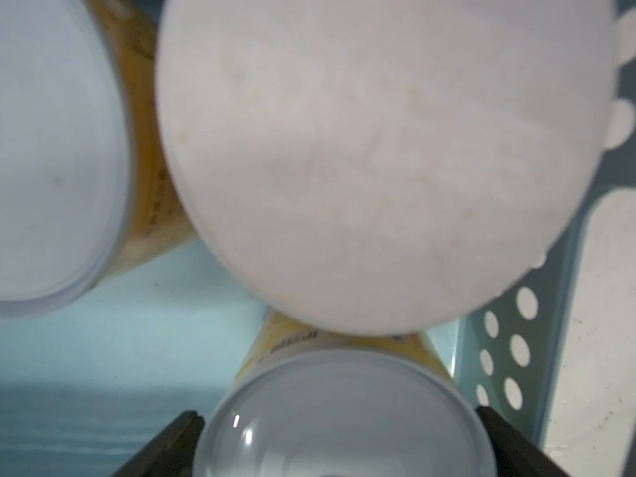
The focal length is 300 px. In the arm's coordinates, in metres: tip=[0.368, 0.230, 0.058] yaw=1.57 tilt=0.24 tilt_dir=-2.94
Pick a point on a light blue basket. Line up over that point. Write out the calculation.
Light blue basket: at (45, 397)
Where the gripper would land: (335, 425)
Offset right in the picture ~ -0.145 m
Offset up in the picture ~ -0.026 m, after correcting for the viewing angle (in raw pixels, the point is above the landing spot)
Picture right, in the arm's axes = (cos(yaw), sin(yaw)) = (cos(1.57), sin(1.57)) = (0.001, 1.000)
Picture up, in the arm's axes = (-sin(yaw), cos(yaw)) = (-1.000, 0.001)
Move = offset right * picture right + offset up * picture up = -0.145 * (0.001, 1.000) + (-0.026) * (-1.000, 0.001) = (0.026, -0.145) m
New position = tip + move = (0.368, 0.230) + (0.026, -0.145) = (0.394, 0.085) m
Distance to move = sqrt(0.026**2 + (-0.145)**2) = 0.147 m
Lined up before the move (within 0.02 m)? 0.147 >= 0.02, so no
